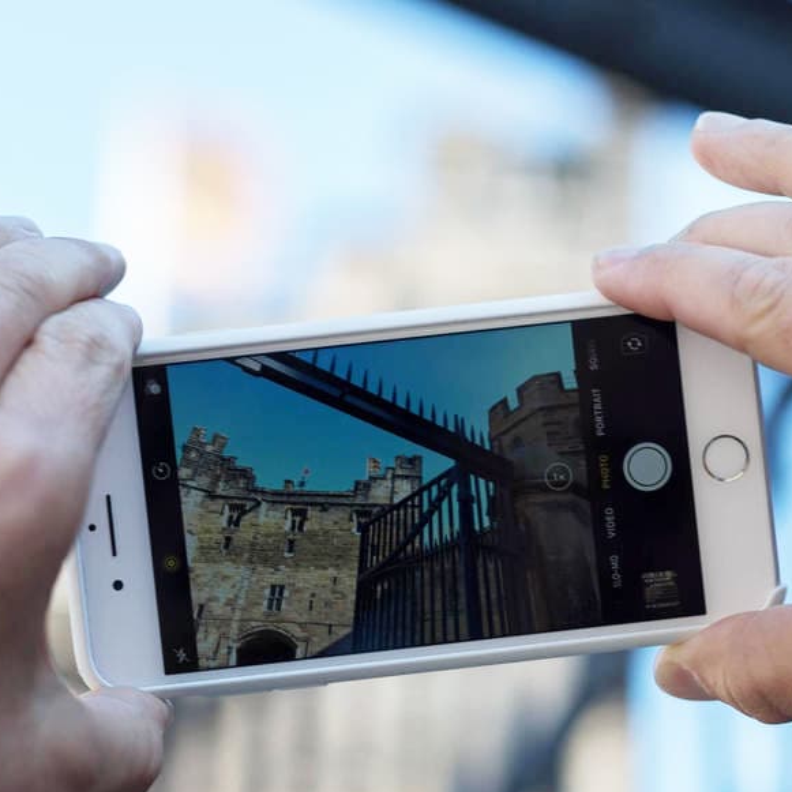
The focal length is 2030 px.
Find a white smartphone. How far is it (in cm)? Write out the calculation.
Pixel: (421, 496)
Edge pixels: (81, 541), (761, 457)
Apparent span = √((761 − 81)² + (541 − 457)²) = 685 px
Actual span ≈ 13.6 cm
Depth = focal length × actual span ÷ apparent span = 2030 × 13.6 ÷ 685 = 40.3 cm
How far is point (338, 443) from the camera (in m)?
0.406
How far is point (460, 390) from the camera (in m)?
0.402
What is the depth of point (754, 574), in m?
0.399
